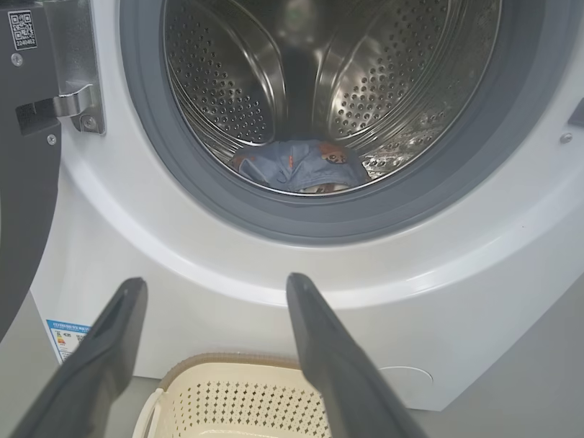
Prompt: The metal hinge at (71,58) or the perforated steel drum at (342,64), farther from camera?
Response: The perforated steel drum.

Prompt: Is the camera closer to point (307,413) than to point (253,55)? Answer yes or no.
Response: Yes.

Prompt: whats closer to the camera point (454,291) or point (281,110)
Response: Point (454,291).

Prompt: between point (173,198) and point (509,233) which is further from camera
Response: Point (509,233).

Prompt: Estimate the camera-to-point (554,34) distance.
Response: 26.8 cm.

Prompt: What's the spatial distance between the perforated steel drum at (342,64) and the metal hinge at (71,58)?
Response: 45.3 cm.

